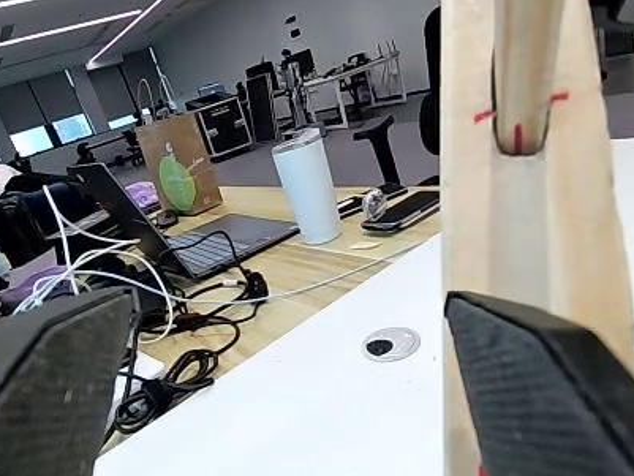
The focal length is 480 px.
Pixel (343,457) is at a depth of 36 centimeters.
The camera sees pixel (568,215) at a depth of 11 centimeters.
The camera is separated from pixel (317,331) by 56 centimeters.
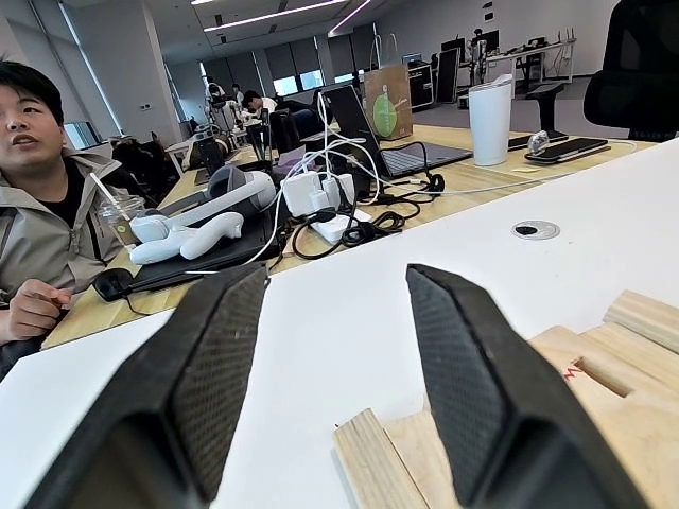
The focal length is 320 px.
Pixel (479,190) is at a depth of 65 centimeters.
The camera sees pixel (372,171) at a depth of 73 centimeters.
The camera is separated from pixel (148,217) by 63 centimeters.
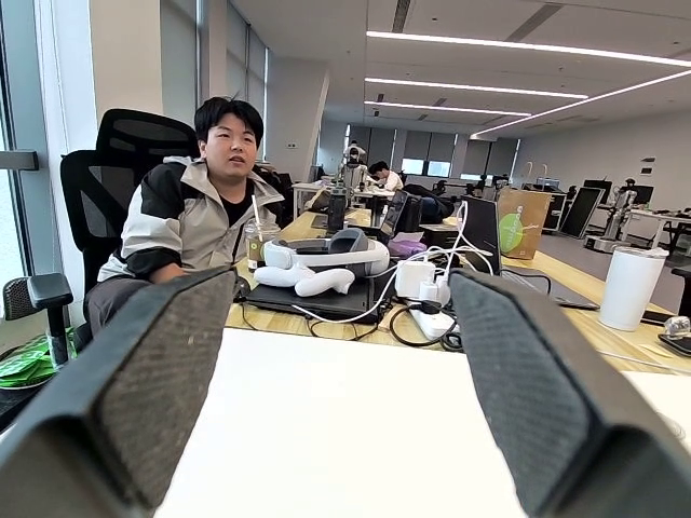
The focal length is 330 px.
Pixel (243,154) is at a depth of 101 centimeters.
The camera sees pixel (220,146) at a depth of 99 centimeters.
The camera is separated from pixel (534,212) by 130 centimeters.
